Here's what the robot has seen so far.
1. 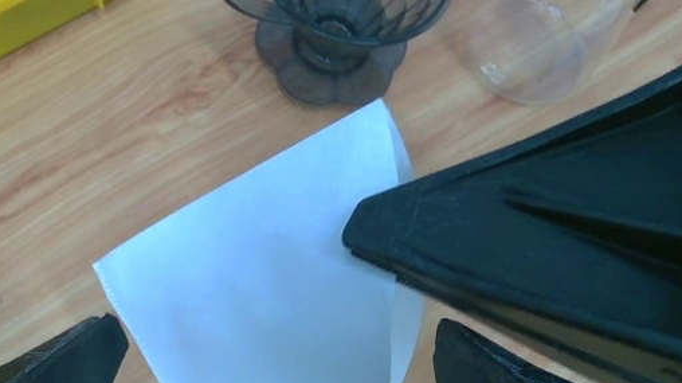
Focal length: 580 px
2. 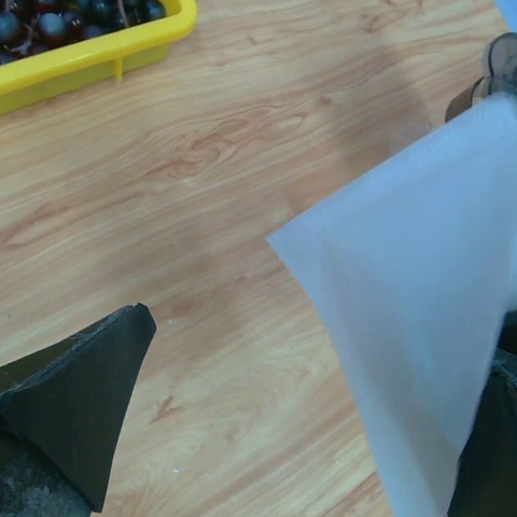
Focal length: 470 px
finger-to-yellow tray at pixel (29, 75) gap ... 9.5 in.
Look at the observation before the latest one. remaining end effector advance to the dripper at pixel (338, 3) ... 10.5 in.
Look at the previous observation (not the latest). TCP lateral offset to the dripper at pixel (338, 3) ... 1.5 in to the right.
